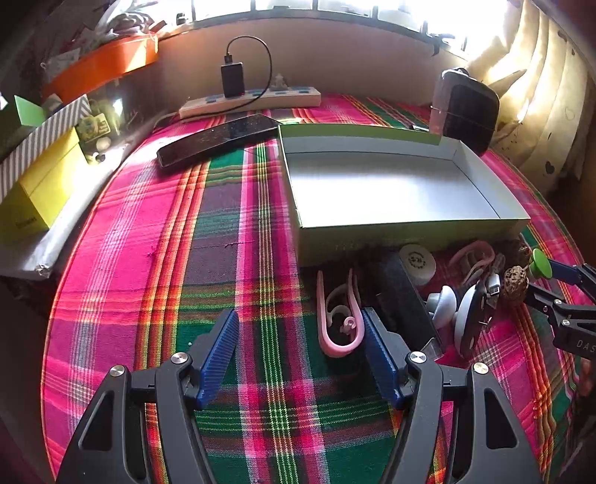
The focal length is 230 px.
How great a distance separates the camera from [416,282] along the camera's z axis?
0.121 metres

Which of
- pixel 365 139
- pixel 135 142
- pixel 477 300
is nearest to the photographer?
pixel 477 300

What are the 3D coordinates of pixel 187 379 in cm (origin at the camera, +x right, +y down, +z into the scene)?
(-3.9, 4.5, 6.6)

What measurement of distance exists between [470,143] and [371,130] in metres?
0.195

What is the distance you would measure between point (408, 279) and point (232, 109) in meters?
0.376

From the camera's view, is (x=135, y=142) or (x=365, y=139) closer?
(x=365, y=139)

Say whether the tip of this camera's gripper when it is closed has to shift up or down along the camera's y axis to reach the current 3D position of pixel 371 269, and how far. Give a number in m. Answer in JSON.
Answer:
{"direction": "up", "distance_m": 0.026}

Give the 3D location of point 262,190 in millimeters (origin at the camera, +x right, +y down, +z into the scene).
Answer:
(-31, -55, 192)

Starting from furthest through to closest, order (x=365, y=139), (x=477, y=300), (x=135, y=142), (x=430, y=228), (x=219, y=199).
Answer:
1. (x=135, y=142)
2. (x=365, y=139)
3. (x=219, y=199)
4. (x=430, y=228)
5. (x=477, y=300)

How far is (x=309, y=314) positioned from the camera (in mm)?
125

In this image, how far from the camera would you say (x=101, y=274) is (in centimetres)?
13.4

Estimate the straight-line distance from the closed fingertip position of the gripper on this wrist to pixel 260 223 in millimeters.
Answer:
72

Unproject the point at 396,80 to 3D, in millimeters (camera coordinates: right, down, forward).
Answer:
(243, -426, 407)

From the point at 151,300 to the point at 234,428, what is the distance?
94 millimetres

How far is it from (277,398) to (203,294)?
0.245 feet

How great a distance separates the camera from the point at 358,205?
0.178 meters

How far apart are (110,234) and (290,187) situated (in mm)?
174

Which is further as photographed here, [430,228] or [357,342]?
[430,228]

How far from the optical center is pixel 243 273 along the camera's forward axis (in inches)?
5.55

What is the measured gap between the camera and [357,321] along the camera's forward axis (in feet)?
0.350

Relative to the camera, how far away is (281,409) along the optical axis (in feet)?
0.308

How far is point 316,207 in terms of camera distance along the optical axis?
0.175 metres

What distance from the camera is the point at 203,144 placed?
0.754 ft

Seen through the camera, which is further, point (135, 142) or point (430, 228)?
point (135, 142)

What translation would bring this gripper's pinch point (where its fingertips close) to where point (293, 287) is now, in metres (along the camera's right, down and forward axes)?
(-0.002, -0.015, 0.005)

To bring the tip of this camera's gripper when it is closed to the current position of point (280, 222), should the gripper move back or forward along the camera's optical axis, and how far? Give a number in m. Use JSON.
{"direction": "forward", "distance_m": 0.036}

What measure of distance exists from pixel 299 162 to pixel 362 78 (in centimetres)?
41.0
